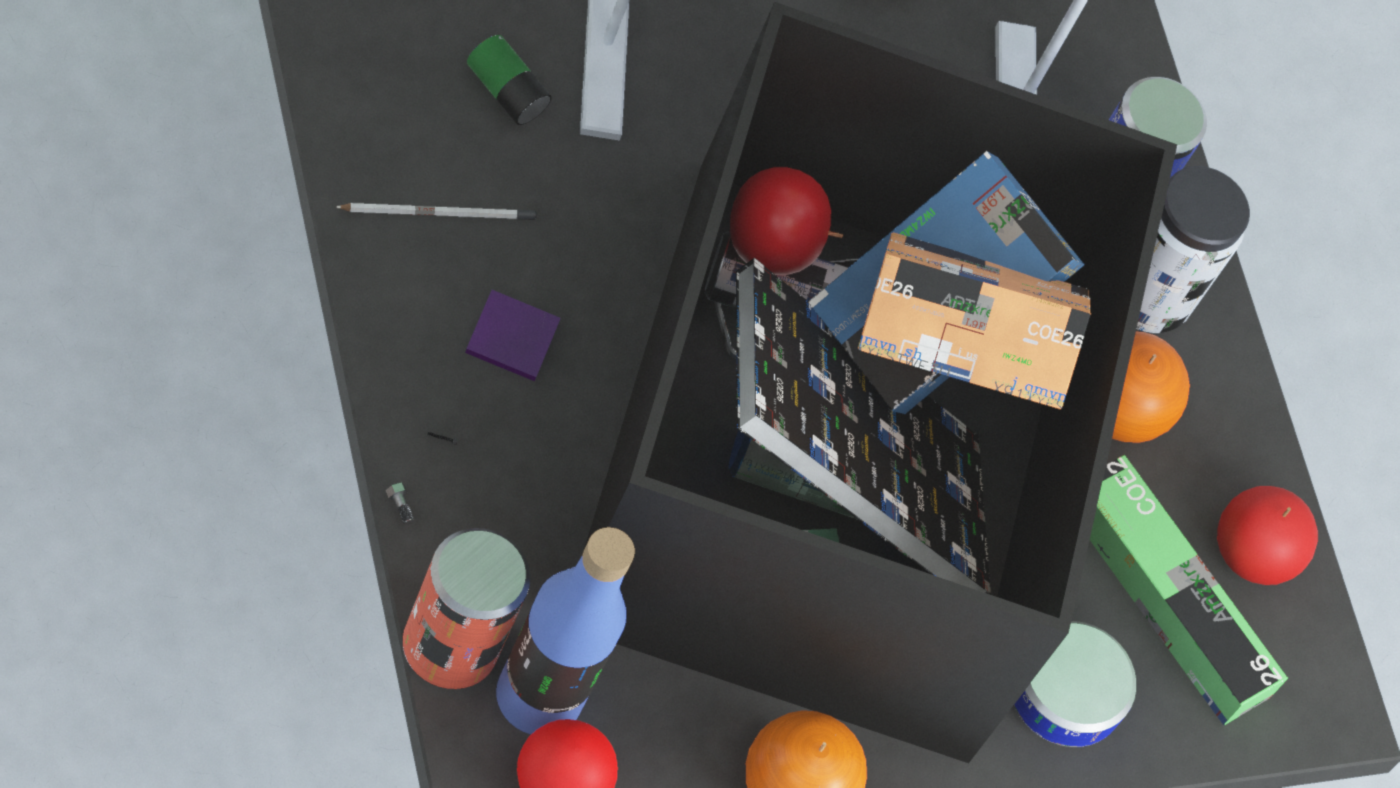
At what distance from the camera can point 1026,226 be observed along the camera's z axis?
99.45 inches

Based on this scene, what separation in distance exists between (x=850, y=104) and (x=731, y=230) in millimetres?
125

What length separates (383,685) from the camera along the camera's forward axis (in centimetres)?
325.2

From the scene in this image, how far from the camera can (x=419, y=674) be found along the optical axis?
2507mm

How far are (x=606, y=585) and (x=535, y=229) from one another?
436mm

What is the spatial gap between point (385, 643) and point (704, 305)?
0.695 meters

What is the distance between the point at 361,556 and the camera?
10.846 ft

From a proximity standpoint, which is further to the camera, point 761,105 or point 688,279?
point 761,105

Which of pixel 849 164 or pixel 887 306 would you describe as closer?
pixel 887 306

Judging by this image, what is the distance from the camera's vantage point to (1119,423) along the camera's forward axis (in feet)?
8.813

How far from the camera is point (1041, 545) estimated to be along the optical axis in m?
2.543

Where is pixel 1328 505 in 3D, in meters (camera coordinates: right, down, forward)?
(0.605, 0.107, 3.572)

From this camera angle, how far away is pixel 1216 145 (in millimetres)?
3745

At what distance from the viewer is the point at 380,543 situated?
8.382ft

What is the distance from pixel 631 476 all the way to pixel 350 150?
0.451m

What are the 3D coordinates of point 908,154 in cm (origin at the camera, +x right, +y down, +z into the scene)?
(15.0, -17.2, 267.2)

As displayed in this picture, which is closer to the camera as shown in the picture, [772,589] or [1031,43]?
[772,589]
